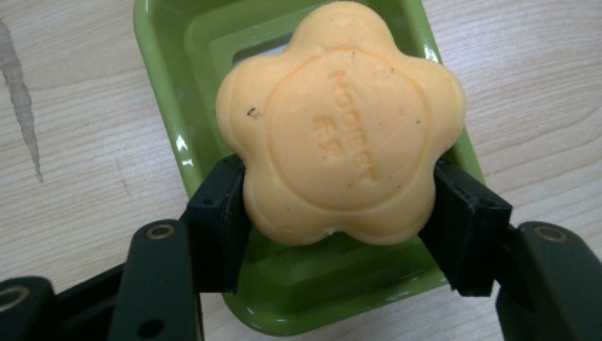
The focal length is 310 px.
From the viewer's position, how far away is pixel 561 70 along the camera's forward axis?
0.435ft

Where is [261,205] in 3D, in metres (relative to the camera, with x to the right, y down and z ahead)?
(-0.009, 0.008, 0.072)

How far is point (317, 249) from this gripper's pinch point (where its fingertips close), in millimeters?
29

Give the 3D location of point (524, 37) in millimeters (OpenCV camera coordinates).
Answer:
(97, -58, 133)

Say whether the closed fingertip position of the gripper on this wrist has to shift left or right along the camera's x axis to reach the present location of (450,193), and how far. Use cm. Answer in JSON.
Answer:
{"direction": "right", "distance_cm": 2.7}

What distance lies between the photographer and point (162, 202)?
13.6 centimetres

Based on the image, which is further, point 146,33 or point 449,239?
point 146,33

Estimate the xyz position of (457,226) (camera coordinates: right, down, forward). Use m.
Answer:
(0.037, 0.013, 0.073)

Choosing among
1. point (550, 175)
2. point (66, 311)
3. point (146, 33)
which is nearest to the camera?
point (66, 311)

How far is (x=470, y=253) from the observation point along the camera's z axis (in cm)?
7.1

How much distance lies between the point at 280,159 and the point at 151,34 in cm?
6.7

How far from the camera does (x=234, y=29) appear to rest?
120 mm

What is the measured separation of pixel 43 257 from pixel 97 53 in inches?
3.71

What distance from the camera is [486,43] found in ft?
0.437

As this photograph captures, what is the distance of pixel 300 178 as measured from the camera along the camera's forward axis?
6.8cm

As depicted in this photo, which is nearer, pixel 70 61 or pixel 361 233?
pixel 361 233

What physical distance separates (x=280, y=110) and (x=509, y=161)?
0.115m

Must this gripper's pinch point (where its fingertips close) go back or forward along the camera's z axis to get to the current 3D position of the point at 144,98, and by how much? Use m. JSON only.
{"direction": "forward", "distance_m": 0.025}

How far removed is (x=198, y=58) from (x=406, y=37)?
76 millimetres

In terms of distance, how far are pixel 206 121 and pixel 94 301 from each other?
0.066m

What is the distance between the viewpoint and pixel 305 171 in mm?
67

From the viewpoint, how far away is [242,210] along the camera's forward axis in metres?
0.082

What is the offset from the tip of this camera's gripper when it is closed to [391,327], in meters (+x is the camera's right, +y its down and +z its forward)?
(0.029, 0.065, 0.020)

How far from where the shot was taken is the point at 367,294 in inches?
3.89

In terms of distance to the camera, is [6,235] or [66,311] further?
[6,235]

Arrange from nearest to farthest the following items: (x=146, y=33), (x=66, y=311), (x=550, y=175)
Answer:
(x=66, y=311), (x=146, y=33), (x=550, y=175)
